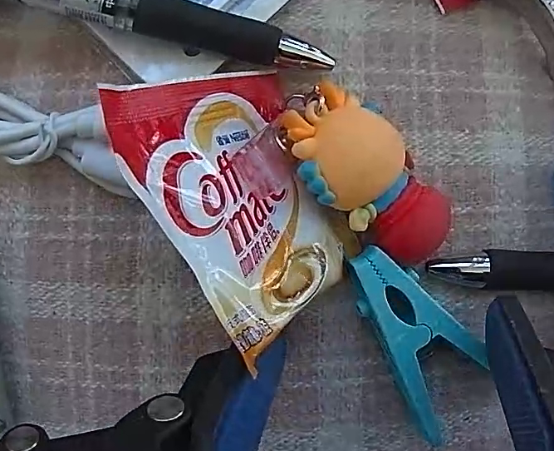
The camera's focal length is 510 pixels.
The doll keychain @ column 362, row 176 lies at a distance from the Coffee-mate sachet @ column 222, row 190 of about 33 mm.
Taking the Coffee-mate sachet @ column 222, row 190 as the reference, the surface at column 18, row 220 is farther away by 25 mm.
In this photo, of the surface at column 308, row 132 and the surface at column 188, row 426, the more distant one is the surface at column 308, row 132.
Measured point to point, the surface at column 364, row 245 and the teal clothespin @ column 404, row 323 are 21 mm apart.
The depth at the teal clothespin @ column 404, row 323 is 116 mm.
